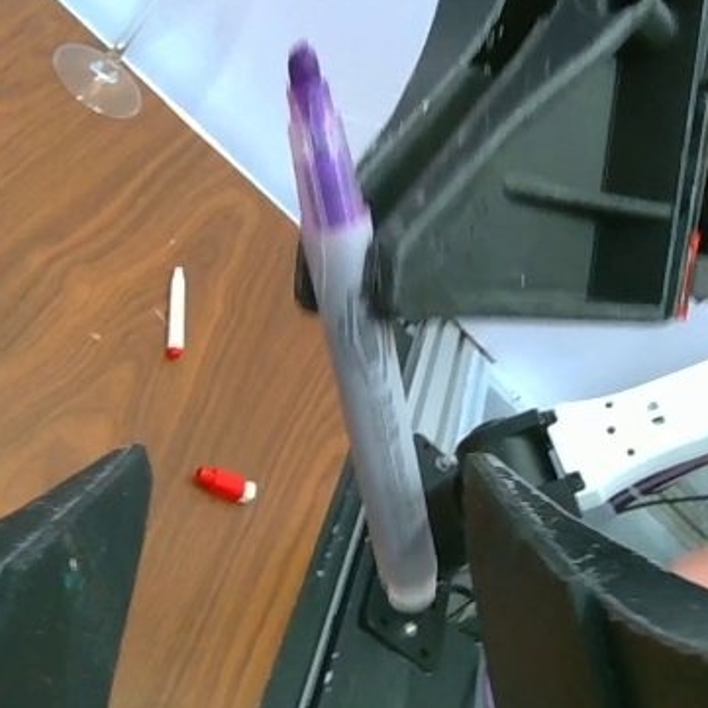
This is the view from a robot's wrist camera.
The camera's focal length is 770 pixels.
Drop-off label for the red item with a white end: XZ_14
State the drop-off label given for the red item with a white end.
XZ_14
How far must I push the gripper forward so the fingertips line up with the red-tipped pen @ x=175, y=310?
Approximately 30.7 cm.
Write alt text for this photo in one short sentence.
A marker held by a dark gripper above a wood-grain table, with a robot arm nearby.
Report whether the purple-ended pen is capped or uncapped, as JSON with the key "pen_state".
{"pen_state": "capped"}
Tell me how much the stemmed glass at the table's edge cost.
The photo doesn't show what the glass cost, so I can't tell.
